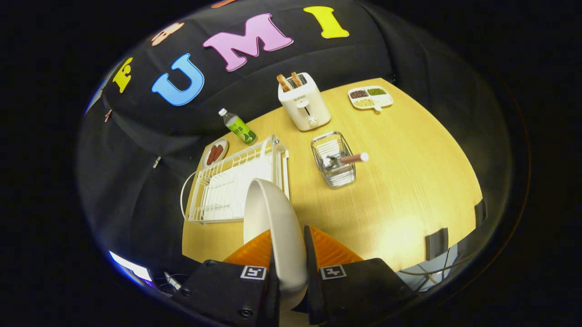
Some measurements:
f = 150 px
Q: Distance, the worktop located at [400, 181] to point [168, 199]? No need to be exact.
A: Around 1.16 metres.
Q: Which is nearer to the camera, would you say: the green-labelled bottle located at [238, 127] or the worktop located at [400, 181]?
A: The worktop is nearer the lens.
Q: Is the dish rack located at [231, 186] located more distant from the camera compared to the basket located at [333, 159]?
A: yes
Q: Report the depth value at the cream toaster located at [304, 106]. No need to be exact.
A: Roughly 0.37 metres from the viewpoint.
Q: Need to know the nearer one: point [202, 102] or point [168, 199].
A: I'd say point [202, 102].
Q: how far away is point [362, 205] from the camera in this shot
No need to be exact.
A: Its depth is about 0.28 metres.
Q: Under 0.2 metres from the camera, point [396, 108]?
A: no
